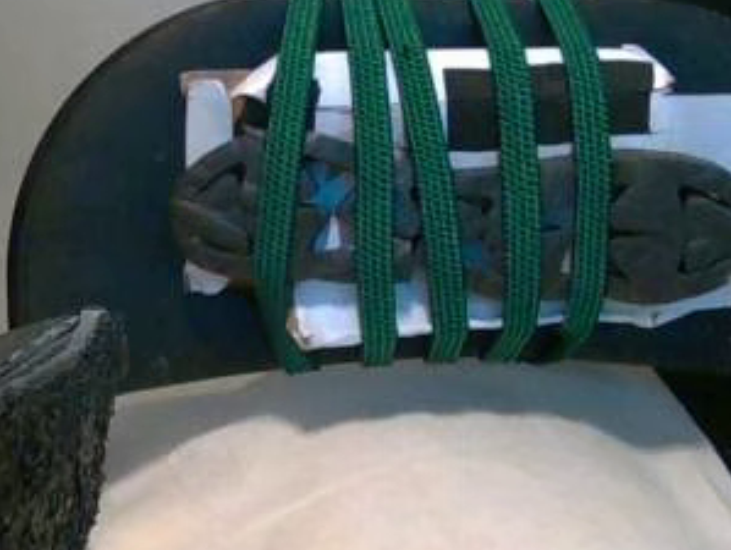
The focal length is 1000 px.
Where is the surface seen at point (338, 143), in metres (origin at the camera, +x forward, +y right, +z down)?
(0.418, -0.011, -0.057)

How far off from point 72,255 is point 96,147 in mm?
49

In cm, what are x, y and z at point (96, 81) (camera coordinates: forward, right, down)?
(43.9, -12.1, -8.7)

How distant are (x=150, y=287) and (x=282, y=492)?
0.355ft

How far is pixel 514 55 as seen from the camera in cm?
43.3

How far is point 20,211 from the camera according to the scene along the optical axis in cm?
44.0

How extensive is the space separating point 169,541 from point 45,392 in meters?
0.37

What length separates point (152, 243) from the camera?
434 millimetres

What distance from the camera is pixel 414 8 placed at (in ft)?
1.46

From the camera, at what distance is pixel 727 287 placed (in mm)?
459

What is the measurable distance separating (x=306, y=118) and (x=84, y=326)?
12.85 inches

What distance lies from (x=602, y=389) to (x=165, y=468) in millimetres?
230

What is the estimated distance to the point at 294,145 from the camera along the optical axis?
16.04 inches

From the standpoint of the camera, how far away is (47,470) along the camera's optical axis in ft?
0.28

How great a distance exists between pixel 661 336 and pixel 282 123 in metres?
0.21

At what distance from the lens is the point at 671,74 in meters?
0.45

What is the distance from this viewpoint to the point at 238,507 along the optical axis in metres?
0.44

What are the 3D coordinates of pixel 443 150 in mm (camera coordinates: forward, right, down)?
(420, 33, -53)
